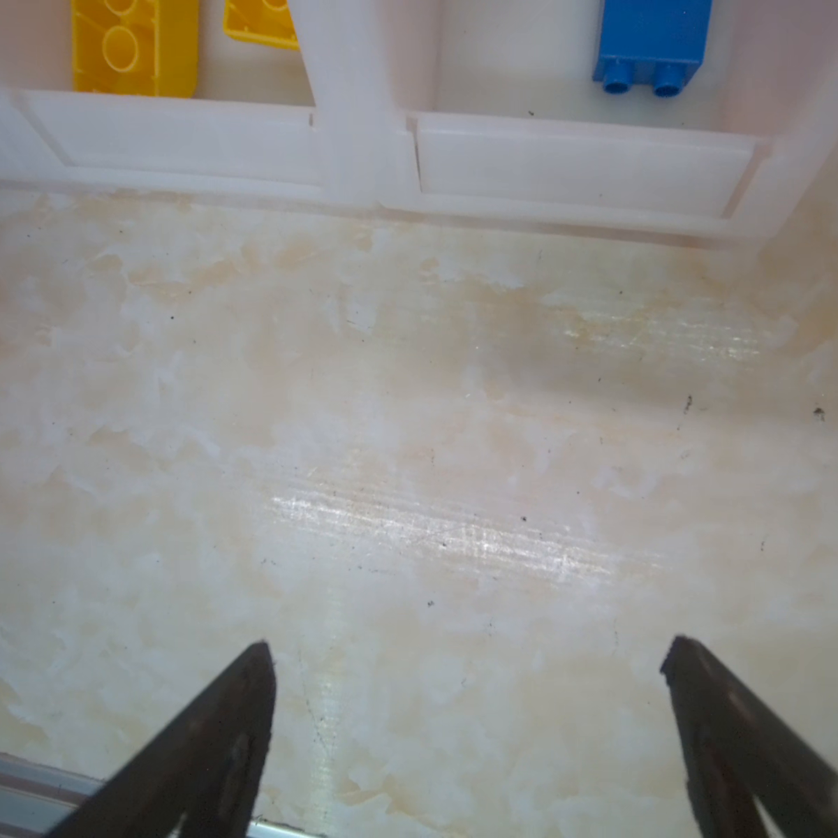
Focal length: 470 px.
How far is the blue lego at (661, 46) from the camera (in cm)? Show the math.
Real span ≈ 3.1 cm
Opposite edges: (600, 42), (704, 50)
Span in the image = sqrt((704 - 600)^2 + (50 - 42)^2) = 104 px
Distance from the camera = focal length * real span / span in the image = 470 * 3.1 / 104 = 14.0 cm
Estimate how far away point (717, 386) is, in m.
0.173
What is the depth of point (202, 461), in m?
0.204
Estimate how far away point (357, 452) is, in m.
0.195
